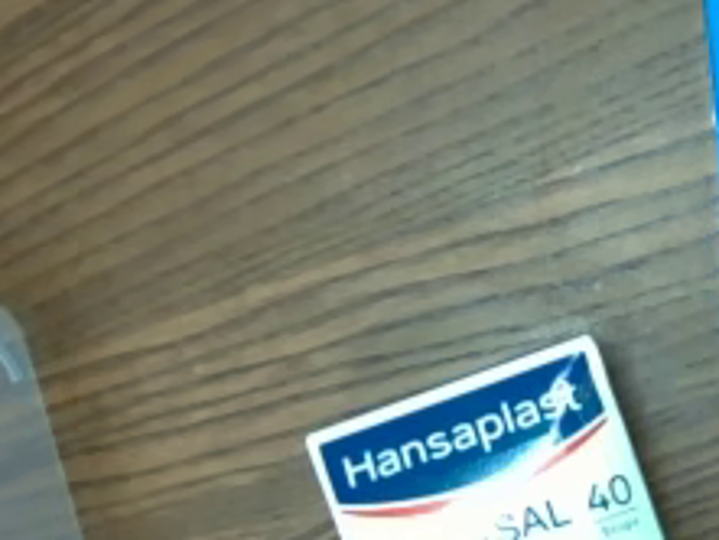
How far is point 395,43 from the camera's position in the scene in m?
0.317

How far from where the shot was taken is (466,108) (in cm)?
30.9

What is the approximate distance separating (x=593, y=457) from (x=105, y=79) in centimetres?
19.6

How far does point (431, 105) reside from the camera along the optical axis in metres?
0.313

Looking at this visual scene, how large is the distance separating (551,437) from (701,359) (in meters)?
0.055

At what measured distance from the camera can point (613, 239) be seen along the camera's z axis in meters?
0.293

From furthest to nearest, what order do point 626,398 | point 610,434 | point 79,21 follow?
point 79,21
point 626,398
point 610,434

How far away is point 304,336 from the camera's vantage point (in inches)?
12.60

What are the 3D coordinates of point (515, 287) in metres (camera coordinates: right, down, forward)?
(0.046, 0.005, 0.301)

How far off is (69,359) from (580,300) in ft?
0.533

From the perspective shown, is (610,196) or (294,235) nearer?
(610,196)

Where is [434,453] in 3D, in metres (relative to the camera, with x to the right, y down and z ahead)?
(0.020, 0.047, 0.266)

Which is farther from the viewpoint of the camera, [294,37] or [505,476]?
[294,37]

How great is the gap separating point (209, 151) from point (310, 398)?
8.2 centimetres

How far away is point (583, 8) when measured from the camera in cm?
30.0

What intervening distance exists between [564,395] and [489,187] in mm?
73

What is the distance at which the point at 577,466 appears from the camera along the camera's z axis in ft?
0.837

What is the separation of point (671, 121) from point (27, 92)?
0.205m

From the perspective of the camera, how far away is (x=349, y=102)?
0.321 metres

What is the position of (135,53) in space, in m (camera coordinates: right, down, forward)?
(-0.069, -0.068, 0.345)

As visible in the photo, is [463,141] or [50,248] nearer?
[463,141]

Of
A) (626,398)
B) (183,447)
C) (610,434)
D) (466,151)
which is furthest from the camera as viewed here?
(183,447)

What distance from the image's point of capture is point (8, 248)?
354 mm
